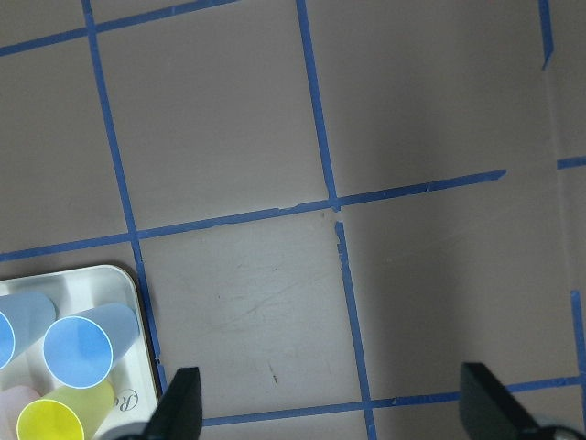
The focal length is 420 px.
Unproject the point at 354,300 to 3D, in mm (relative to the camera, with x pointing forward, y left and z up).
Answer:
(484, -67, -89)

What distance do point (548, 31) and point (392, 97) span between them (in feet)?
0.553

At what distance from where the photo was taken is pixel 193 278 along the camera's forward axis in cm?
50.0

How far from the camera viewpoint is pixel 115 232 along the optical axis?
19.83 inches

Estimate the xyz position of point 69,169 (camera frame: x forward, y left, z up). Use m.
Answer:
(0.501, 0.268, 0.062)

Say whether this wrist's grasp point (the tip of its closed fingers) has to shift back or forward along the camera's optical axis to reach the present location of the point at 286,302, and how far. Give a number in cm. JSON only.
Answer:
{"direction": "forward", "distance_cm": 33.2}

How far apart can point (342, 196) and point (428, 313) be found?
16.2 centimetres

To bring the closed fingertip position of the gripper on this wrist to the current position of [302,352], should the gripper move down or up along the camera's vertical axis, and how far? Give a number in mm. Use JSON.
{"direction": "down", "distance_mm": 95}

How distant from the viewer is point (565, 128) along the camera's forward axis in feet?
1.449

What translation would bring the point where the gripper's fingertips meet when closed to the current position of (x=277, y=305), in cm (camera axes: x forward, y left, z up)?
(33.3, 3.3, -4.0)

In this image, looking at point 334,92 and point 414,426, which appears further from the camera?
point 414,426

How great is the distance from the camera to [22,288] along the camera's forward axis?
520mm

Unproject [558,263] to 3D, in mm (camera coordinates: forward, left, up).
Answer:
(457, -283, -45)

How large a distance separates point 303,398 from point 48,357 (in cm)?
28.0

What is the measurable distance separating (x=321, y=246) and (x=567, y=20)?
344 millimetres

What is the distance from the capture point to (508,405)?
0.116 metres

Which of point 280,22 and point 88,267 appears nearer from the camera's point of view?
point 280,22

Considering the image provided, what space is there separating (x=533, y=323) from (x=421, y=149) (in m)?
0.227

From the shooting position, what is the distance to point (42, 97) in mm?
495

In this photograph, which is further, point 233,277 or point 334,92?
point 233,277

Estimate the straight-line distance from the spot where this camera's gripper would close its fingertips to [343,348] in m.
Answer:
0.345

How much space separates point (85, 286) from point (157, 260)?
9.5 centimetres

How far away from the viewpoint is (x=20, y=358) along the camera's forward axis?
531 millimetres

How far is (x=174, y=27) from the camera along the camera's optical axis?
1.547ft

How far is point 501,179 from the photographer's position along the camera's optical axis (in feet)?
1.488
